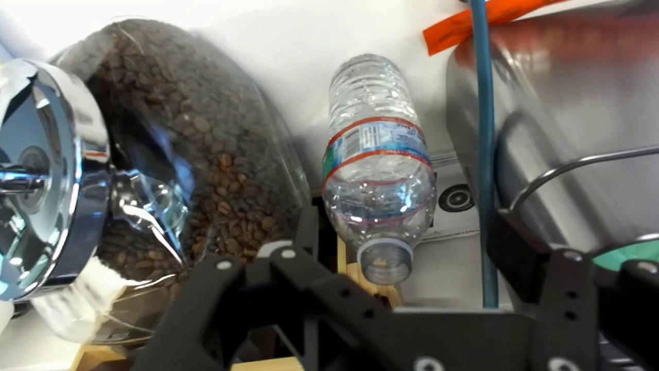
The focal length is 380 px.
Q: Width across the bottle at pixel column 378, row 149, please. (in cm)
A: approximately 6.8 centimeters
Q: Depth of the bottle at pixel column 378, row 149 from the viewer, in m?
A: approximately 0.217 meters
